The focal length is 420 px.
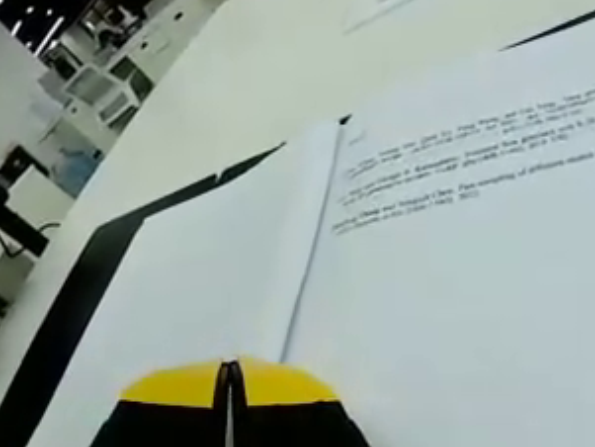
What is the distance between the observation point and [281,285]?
163 millimetres

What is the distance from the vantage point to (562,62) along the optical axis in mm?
131

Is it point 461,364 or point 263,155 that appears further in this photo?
point 263,155

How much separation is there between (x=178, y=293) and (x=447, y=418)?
0.511 feet

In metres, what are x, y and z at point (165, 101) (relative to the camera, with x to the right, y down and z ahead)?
(-0.190, -0.176, 0.566)

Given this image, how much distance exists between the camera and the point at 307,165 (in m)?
0.206

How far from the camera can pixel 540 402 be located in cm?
7.8

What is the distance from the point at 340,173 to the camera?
0.183 meters

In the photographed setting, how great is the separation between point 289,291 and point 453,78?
0.117 m

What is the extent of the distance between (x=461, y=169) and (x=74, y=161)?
4.067m

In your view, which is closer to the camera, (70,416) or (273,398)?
(273,398)

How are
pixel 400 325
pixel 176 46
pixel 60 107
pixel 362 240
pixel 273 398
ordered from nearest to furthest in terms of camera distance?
pixel 273 398 < pixel 400 325 < pixel 362 240 < pixel 176 46 < pixel 60 107

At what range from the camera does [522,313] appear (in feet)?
0.311

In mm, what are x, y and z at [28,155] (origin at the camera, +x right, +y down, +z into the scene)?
(-2709, -658, 3569)

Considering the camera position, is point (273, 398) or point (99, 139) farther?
point (99, 139)

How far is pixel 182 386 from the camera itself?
92mm

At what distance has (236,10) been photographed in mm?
721

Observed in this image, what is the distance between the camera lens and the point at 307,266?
0.160m

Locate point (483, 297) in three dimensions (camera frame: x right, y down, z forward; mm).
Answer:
(51, 21, 105)

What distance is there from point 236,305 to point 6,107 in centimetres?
444.8

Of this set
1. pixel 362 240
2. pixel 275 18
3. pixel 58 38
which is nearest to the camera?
pixel 362 240

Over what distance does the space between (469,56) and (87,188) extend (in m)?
0.530
